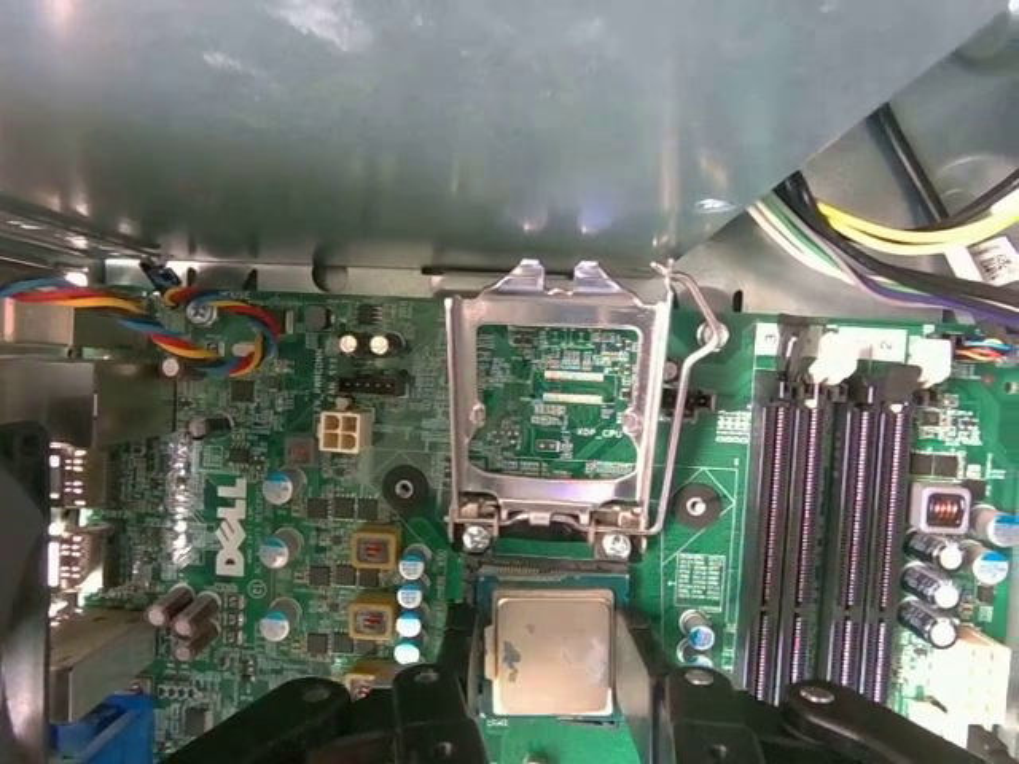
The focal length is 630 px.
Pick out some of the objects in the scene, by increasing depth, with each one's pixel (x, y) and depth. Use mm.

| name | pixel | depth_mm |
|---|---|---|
| multicolored wire bundle | [131, 312] | 98 |
| cylindrical capacitor | [946, 554] | 146 |
| cylindrical capacitor | [938, 631] | 147 |
| cylindrical capacitor | [929, 584] | 149 |
| cylindrical capacitor | [987, 567] | 149 |
| cylindrical capacitor | [387, 344] | 150 |
| cylindrical capacitor | [185, 651] | 155 |
| cylindrical capacitor | [413, 562] | 156 |
| cylindrical capacitor | [281, 487] | 156 |
| cylindrical capacitor | [277, 551] | 157 |
| cylindrical capacitor | [696, 627] | 157 |
| metal CPU socket bracket | [484, 502] | 158 |
| cylindrical capacitor | [217, 425] | 158 |
| cylindrical capacitor | [282, 616] | 159 |
| cylindrical capacitor | [406, 651] | 160 |
| cylindrical capacitor | [685, 653] | 161 |
| cylindrical capacitor | [179, 597] | 162 |
| cylindrical capacitor | [204, 607] | 162 |
| green computer motherboard | [242, 505] | 166 |

